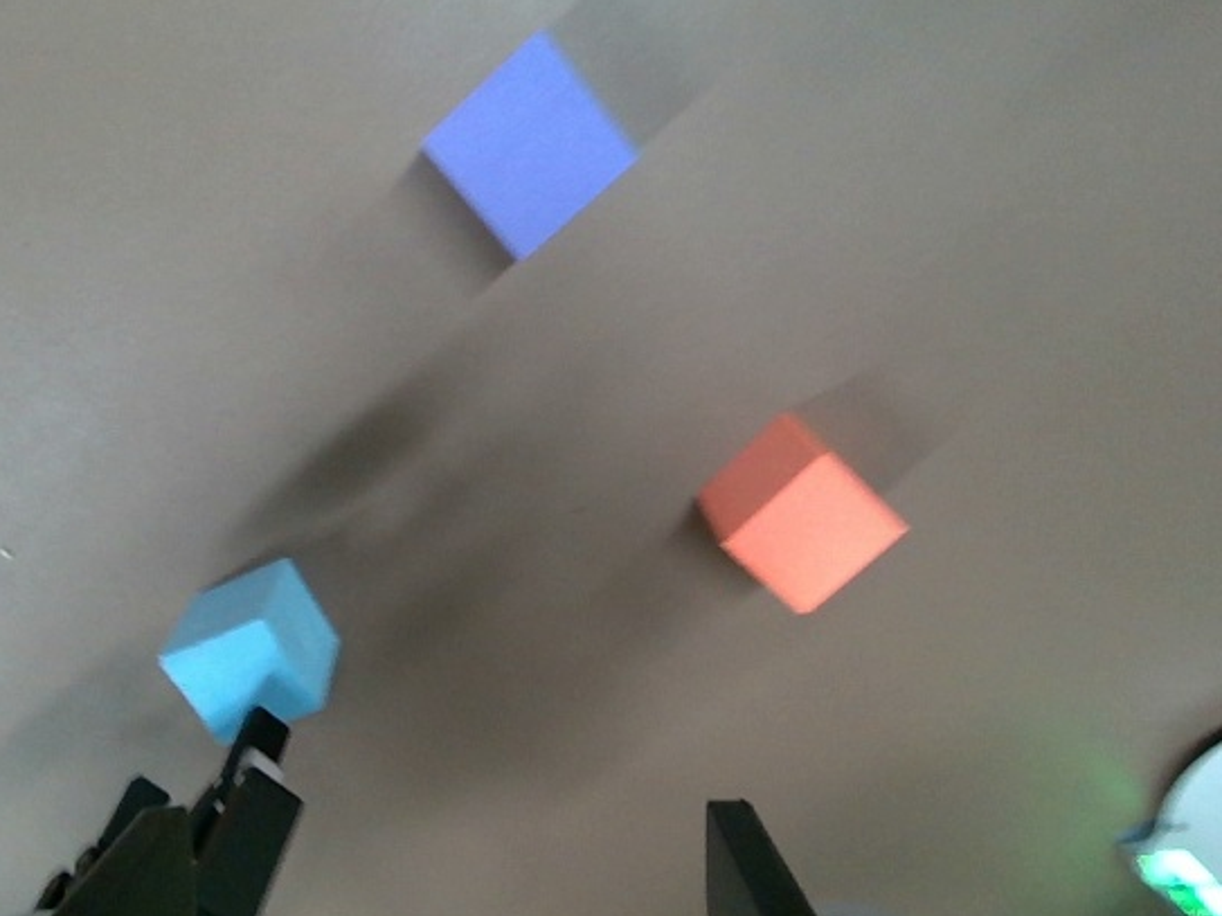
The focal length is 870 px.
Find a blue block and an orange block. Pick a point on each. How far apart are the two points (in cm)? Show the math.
Blue block: at (253, 649), depth ≈ 40.0 cm
Orange block: at (804, 514), depth ≈ 40.1 cm
Difference in the image plane ≈ 26.1 cm
Depth difference = 40.1 - 40.0 = 0.1 cm
Distance = sqrt(difference in the image plane^2 + depth difference^2) = sqrt(26.1^2 + 0.1^2) = 26.1 cm
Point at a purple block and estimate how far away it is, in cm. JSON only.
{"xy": [527, 142], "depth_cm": 32.7}
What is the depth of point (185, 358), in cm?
41.6
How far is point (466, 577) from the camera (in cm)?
47.1
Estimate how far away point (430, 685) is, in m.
0.499
